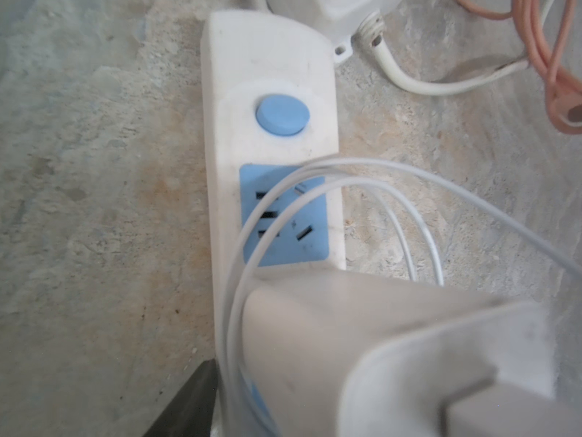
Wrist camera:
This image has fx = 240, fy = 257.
Q: Pixel (26, 140) or pixel (458, 248), farther from camera?
A: Pixel (458, 248).
Q: Depth reading at pixel (351, 59) (cm)?
A: 14.5 centimetres.
Q: Where along the depth axis is pixel (66, 104), counting from the camera (cm)?
A: 9.0 centimetres.
Q: Estimate depth: pixel (269, 83). Report lengths in cm.
A: 9.6 centimetres.
Q: What is the depth separation between pixel (152, 137) and pixel (379, 35), the farther of the two (cm)?
A: 3.2 centimetres.
Q: what is distance between pixel (269, 83) and pixel (152, 137)
Report lengths in cm.
A: 5.3 centimetres.
Q: What's the straight distance from pixel (66, 104) over to pixel (351, 59) (cm)?
A: 13.8 centimetres.
